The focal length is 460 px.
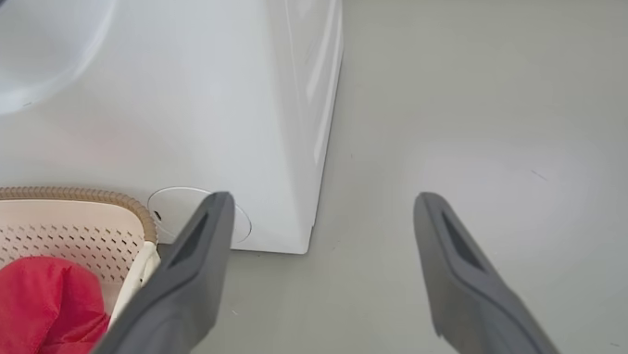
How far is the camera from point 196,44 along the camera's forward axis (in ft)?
1.060

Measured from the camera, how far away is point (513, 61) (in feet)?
2.587

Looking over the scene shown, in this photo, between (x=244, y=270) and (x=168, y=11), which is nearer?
(x=168, y=11)

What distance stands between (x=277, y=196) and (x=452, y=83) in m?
0.447

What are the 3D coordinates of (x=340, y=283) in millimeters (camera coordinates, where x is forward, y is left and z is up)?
(528, -29, -122)

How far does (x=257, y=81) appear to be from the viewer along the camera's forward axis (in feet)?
1.118

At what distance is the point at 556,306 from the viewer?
49.3cm

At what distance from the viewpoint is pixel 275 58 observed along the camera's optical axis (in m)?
0.330

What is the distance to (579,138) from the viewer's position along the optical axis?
654mm

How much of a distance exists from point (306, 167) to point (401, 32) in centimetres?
51.8

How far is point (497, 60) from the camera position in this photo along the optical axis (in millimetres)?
792

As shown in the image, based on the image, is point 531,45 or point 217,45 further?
point 531,45

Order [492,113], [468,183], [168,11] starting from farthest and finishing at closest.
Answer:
[492,113] > [468,183] > [168,11]

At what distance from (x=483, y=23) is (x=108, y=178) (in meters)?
0.737

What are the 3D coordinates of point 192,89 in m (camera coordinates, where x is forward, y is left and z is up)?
(0.354, 0.096, 0.068)

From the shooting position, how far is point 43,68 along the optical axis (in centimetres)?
38.0

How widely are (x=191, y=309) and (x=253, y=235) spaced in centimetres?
42.3

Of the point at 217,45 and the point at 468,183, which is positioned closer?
the point at 217,45

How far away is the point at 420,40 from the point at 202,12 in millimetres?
626

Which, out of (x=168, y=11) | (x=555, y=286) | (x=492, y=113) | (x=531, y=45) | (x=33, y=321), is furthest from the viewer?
(x=531, y=45)

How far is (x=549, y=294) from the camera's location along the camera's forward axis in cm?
50.2

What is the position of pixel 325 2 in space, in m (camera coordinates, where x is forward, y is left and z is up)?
(0.551, -0.012, 0.212)

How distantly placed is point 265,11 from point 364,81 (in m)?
0.493
